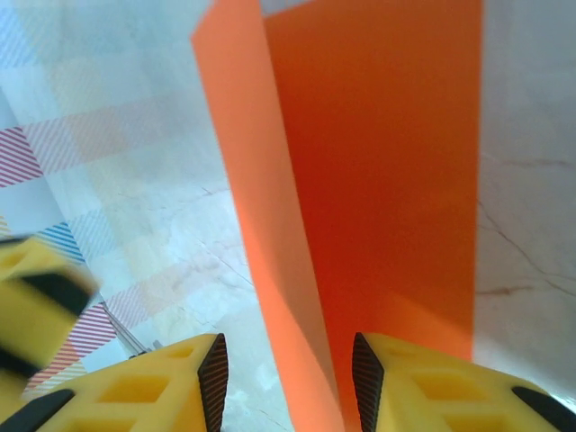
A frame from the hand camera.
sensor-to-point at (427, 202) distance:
8.6 cm
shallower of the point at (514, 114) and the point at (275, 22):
the point at (514, 114)
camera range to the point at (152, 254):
28.3 cm
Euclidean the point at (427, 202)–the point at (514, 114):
2.7 cm
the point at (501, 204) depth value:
7.4 cm
